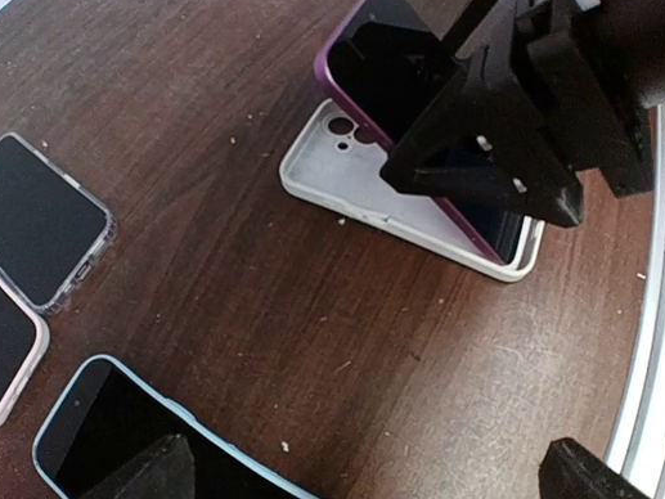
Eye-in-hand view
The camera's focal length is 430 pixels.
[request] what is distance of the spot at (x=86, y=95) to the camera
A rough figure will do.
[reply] Roughly 0.29 metres from the viewpoint.
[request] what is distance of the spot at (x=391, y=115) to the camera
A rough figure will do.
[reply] Roughly 0.17 metres from the viewpoint.
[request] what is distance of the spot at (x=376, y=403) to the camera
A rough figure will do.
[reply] Roughly 0.20 metres from the viewpoint.
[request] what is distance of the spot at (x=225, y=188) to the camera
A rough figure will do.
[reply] Roughly 0.25 metres from the viewpoint.
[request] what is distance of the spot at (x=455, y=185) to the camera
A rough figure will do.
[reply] Roughly 0.16 metres from the viewpoint.
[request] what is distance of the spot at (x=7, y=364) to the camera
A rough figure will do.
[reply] Roughly 0.19 metres from the viewpoint.
